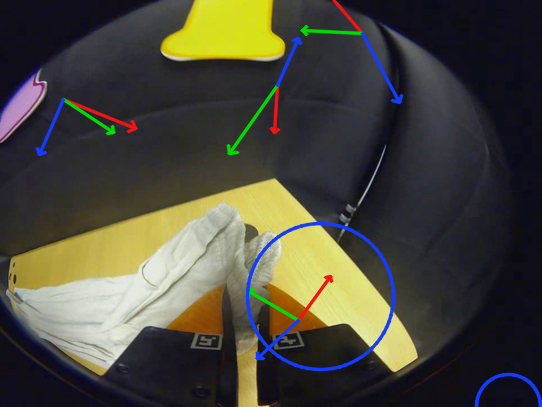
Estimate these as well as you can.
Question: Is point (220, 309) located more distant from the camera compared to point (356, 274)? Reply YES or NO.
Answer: NO

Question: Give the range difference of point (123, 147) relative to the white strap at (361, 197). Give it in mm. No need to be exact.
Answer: -264 mm

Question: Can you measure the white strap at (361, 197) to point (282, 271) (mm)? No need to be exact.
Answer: 330 mm

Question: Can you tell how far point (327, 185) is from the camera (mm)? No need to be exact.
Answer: 450 mm

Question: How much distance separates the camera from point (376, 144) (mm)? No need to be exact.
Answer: 368 mm

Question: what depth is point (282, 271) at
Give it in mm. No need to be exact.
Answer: 256 mm

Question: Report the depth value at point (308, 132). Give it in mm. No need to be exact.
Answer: 346 mm

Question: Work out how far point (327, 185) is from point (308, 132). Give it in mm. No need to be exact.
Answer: 166 mm

